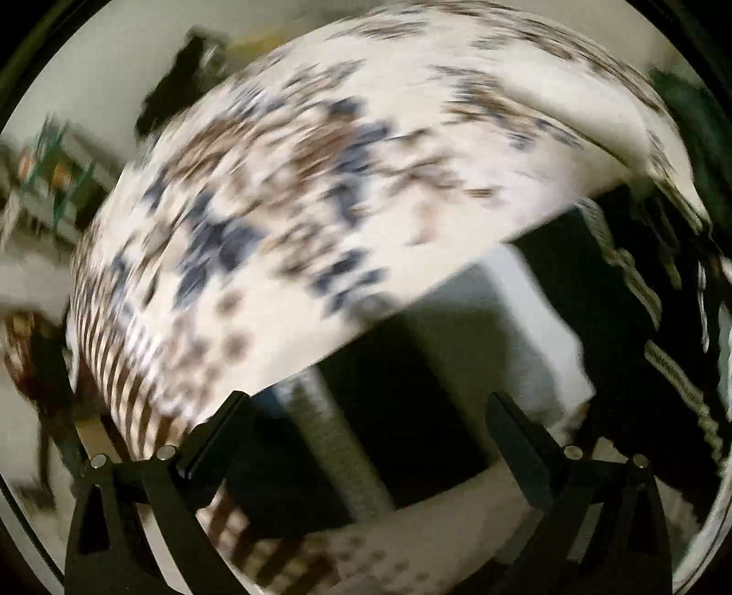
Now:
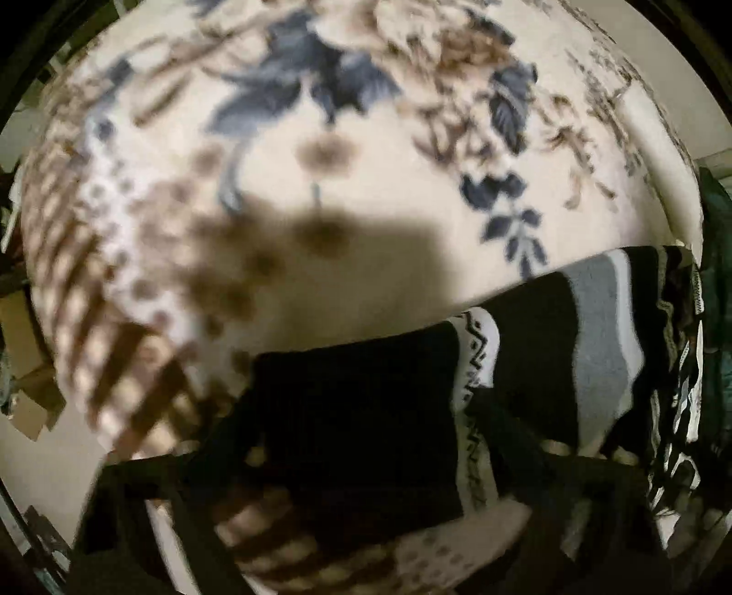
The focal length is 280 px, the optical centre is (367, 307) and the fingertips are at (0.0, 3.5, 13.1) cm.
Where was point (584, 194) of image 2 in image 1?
[438, 218]
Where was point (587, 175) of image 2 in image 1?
[446, 194]
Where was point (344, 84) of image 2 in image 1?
[228, 250]
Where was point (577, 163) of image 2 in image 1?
[426, 193]
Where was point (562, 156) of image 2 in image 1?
[407, 197]
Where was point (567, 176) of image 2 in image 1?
[410, 215]
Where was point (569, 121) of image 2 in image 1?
[421, 151]
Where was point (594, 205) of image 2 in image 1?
[458, 219]
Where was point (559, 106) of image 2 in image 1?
[414, 142]
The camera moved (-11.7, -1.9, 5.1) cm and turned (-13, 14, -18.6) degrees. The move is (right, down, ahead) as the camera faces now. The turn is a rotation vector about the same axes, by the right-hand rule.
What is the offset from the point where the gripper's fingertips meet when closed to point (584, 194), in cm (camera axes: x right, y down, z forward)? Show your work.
Same point in image 1: (438, 218)
Lens distortion: too large to triangulate
Depth ≈ 13.9 cm
Right of the camera ≈ 15.0 cm
Down from the camera ≈ -7.8 cm
From the fingertips = (right, down, depth) - fingertips = (15.0, -7.8, 13.9) - (0.0, 3.5, 13.1) = (15.0, -11.3, 0.8) cm
Between the fingers? no
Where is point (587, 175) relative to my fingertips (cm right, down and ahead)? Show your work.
Same point in image 1: (446, 194)
Lens distortion: too large to triangulate
Depth ≈ 14.2 cm
Right of the camera ≈ 16.3 cm
Down from the camera ≈ -9.8 cm
From the fingertips = (right, down, depth) - fingertips = (16.3, -9.8, 14.2) - (0.0, 3.5, 13.1) = (16.3, -13.3, 1.1) cm
Between the fingers? no
